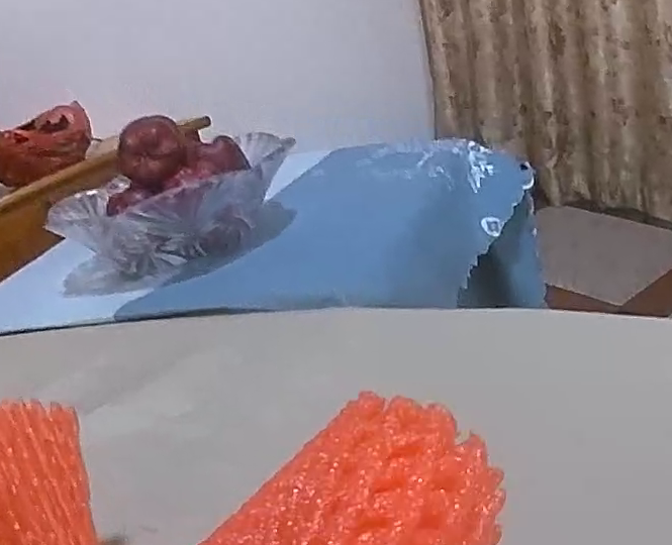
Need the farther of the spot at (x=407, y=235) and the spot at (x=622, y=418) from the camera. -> The spot at (x=407, y=235).
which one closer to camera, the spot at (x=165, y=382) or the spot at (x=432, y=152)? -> The spot at (x=165, y=382).
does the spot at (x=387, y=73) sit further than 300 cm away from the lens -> No.
